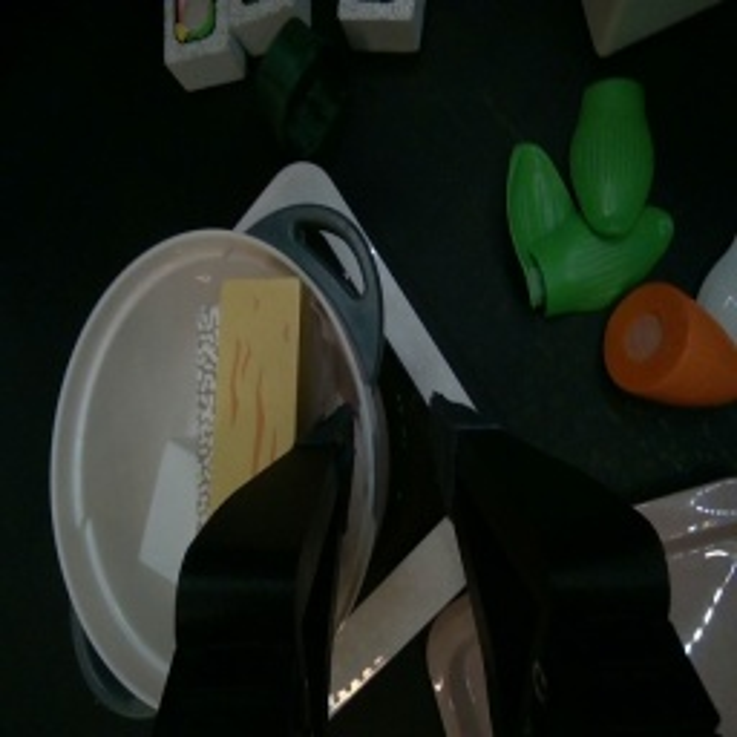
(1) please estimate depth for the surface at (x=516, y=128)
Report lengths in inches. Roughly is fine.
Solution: 8 inches
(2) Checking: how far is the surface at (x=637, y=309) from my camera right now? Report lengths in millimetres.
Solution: 178 millimetres
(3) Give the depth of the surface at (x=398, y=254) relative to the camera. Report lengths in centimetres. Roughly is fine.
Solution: 21 centimetres
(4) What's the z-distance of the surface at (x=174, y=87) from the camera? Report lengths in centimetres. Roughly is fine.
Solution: 24 centimetres
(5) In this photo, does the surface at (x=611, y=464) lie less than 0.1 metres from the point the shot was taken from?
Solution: no
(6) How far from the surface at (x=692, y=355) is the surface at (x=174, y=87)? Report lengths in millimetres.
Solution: 262 millimetres
